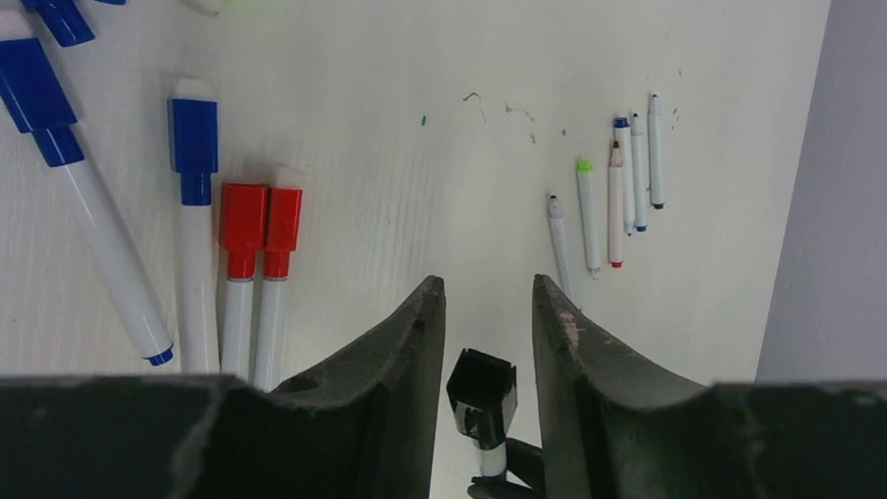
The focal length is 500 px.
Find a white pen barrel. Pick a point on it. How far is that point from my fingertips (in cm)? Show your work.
Where the fingertips would meet: at (487, 286), depth ≈ 14.9 cm
White pen barrel: at (90, 205), depth ≈ 15.2 cm
Ahead = object depth − fingertip depth = 15.2 − 14.9 = 0.3 cm
Right of the fingertips ≈ -12.3 cm
Down from the fingertips ≈ -2.4 cm
Total distance = √(ahead² + right² + down²) = √(0.3² + (-12.3)² + (-2.4)²) = 12.5 cm
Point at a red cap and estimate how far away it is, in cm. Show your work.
Position in the image: (243, 196)
Edges: (240, 279), (245, 185)
Span in pixels = √((245 − 240)² + (279 − 185)²) = 94 px
Physical span ≈ 3.5 cm
Depth = focal length × physical span ÷ span in pixels = 500 × 3.5 ÷ 94 = 18.6 cm
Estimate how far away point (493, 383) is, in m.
0.113
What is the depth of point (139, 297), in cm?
16.4
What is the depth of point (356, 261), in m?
0.219
